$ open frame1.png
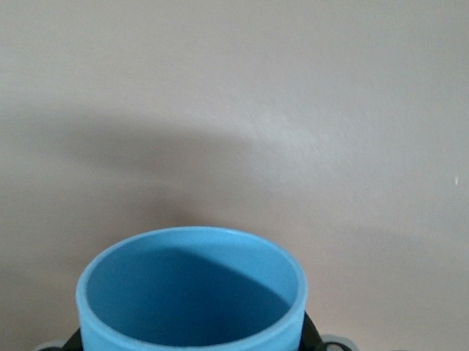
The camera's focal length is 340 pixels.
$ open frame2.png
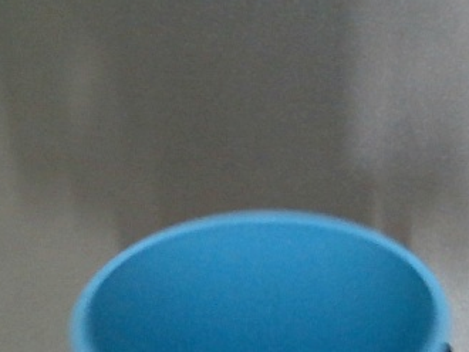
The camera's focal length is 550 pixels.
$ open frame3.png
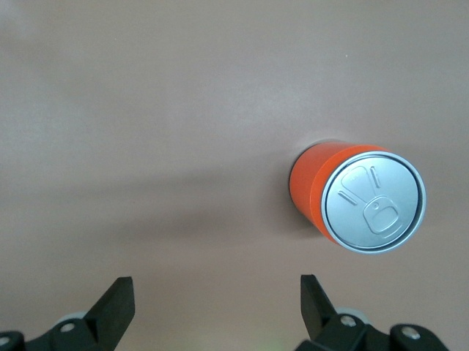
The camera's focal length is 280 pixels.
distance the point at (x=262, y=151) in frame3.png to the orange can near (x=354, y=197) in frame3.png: 0.24 meters
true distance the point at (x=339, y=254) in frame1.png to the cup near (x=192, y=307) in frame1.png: 0.18 meters
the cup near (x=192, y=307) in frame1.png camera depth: 0.16 meters
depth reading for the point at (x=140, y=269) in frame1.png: 0.14 meters
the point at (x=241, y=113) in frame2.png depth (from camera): 0.17 meters
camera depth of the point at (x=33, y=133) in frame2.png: 0.18 meters
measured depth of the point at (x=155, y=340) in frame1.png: 0.15 meters
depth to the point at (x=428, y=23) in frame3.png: 0.59 meters
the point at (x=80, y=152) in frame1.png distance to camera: 0.28 meters
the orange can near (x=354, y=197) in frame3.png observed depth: 0.44 meters
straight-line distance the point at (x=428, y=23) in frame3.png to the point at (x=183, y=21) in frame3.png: 0.51 meters
